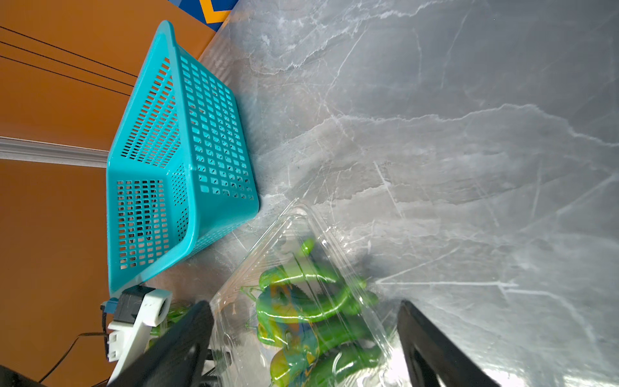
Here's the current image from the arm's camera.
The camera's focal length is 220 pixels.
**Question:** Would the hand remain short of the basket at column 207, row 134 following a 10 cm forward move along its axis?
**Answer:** yes

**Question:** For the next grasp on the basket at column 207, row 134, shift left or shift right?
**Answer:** Hmm, left.

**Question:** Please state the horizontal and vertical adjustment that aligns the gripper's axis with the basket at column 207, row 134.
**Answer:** The gripper should go 11.2 cm left and 2.9 cm up.

